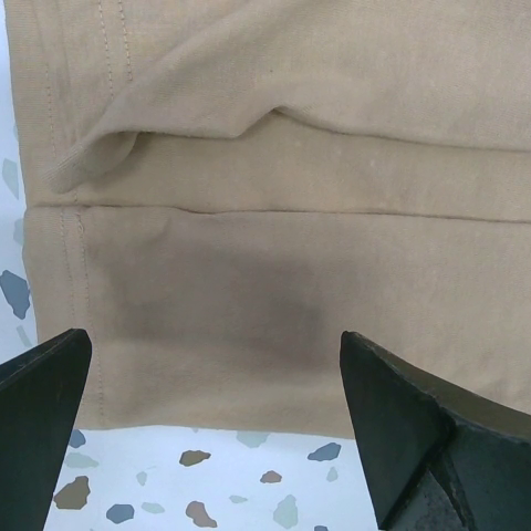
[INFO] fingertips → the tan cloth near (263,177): 0.063 metres
